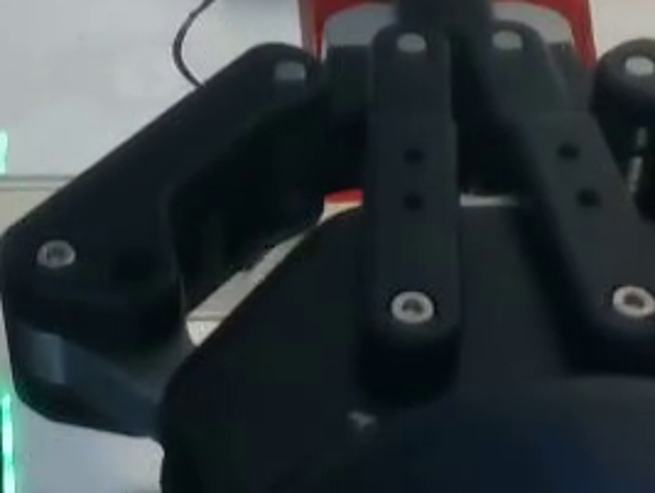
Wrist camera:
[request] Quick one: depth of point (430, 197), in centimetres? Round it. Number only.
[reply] 15
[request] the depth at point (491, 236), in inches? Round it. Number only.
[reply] 6
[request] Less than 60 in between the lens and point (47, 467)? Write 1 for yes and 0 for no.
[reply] 1
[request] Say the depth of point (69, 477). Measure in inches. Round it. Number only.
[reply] 28
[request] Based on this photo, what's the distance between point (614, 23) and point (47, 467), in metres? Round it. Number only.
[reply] 0.45
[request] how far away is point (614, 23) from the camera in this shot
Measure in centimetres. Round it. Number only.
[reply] 36
